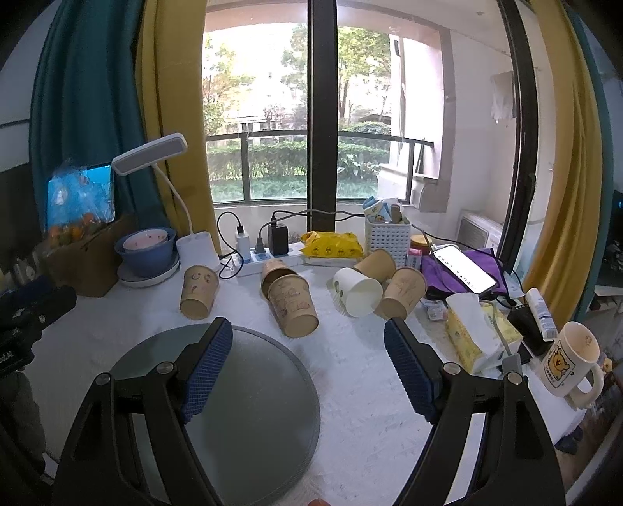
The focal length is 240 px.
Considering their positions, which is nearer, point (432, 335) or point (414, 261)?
point (432, 335)

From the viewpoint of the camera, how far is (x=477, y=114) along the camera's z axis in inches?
61.23

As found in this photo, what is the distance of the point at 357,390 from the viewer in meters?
0.27

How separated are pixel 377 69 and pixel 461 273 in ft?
7.26

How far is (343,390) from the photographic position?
26.9 centimetres

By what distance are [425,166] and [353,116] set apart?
838 millimetres

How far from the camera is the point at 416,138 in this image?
77.08 inches

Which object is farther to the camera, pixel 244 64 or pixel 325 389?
pixel 244 64

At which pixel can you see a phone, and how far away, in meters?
(463,269), 0.437 meters

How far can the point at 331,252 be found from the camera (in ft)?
1.77

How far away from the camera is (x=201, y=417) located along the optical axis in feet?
0.72

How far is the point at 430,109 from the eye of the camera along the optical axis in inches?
68.78

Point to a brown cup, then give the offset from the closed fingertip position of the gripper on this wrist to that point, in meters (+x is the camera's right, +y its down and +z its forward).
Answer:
[199,292], offset (-0.188, 0.028, 0.251)

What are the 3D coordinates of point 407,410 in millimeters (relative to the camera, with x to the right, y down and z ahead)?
(122, 190, 231)

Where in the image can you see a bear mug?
(569, 360)

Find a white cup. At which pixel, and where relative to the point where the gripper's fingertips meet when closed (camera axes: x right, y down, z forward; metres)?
[358,292], offset (0.081, 0.024, 0.252)

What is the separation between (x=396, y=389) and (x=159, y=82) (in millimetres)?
707

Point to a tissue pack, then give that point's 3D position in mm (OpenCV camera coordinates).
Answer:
(479,335), at (234, 109, 253)

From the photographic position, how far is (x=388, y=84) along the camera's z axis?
5.797 ft

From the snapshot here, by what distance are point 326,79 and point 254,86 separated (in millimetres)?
1565

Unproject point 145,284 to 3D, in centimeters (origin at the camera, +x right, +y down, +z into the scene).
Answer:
(-37.1, 6.7, 45.4)

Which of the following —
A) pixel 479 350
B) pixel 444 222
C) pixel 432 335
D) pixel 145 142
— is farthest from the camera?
pixel 444 222

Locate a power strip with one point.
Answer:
(258, 262)
